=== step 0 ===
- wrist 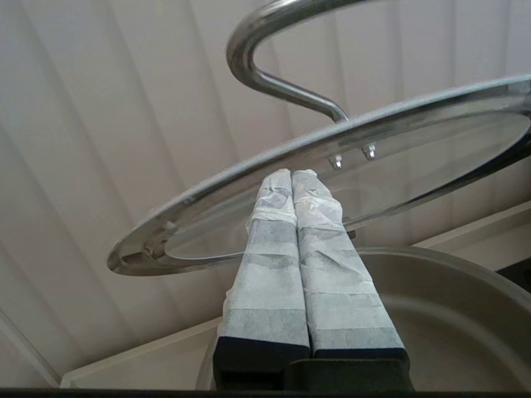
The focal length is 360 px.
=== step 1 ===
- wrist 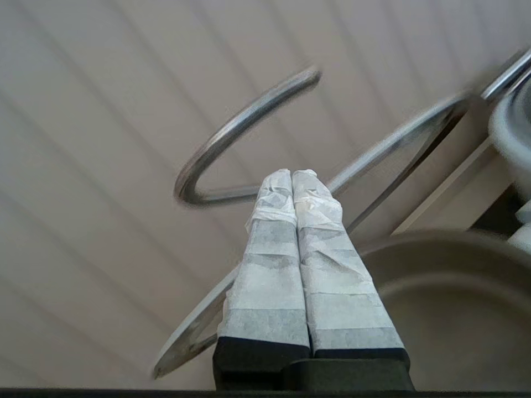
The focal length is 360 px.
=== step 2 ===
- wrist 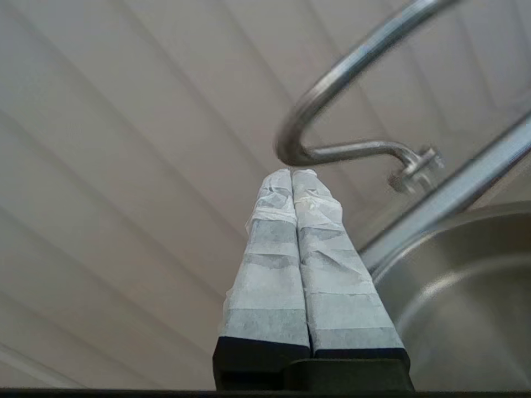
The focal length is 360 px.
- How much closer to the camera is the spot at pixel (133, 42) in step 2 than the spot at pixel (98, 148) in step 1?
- 0.061 m
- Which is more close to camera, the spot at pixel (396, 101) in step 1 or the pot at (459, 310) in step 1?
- The pot at (459, 310) in step 1
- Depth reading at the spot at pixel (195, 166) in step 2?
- ~0.403 m
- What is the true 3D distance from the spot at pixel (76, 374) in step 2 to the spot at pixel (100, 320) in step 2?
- ~0.084 m
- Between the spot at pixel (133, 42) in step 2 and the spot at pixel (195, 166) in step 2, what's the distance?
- ~0.137 m
